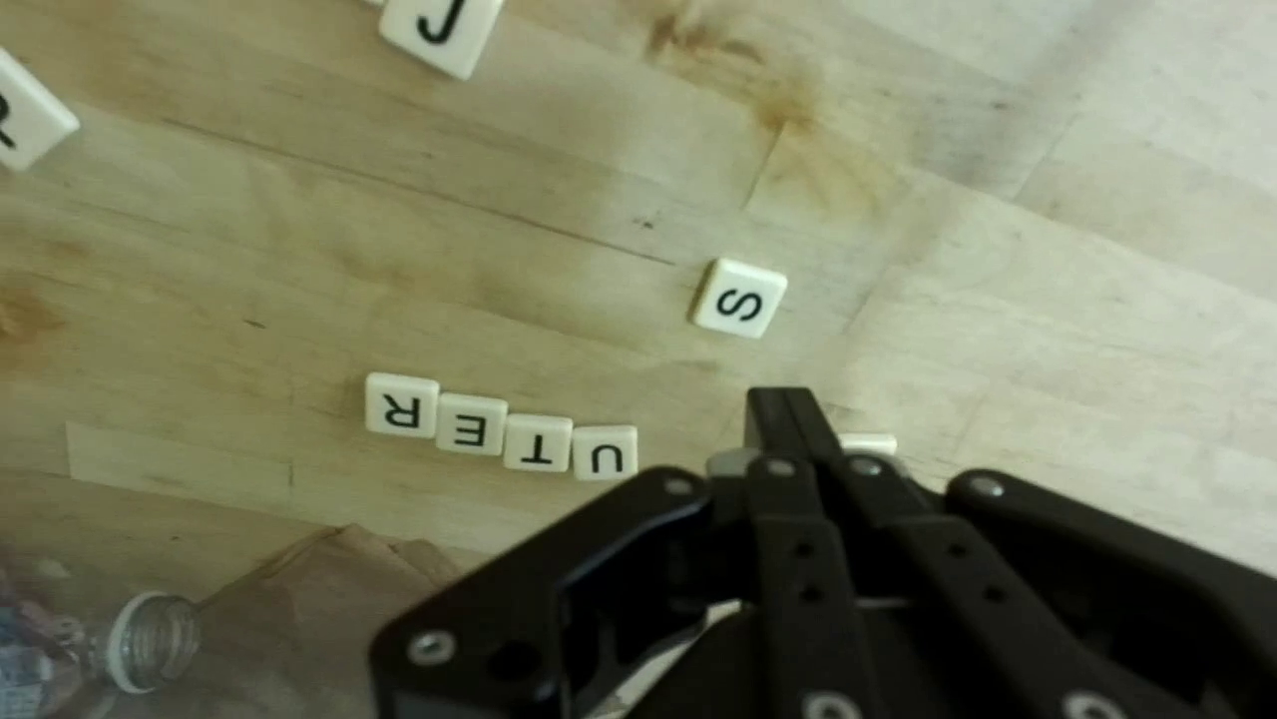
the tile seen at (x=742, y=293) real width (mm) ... 20
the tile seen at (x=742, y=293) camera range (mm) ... 187
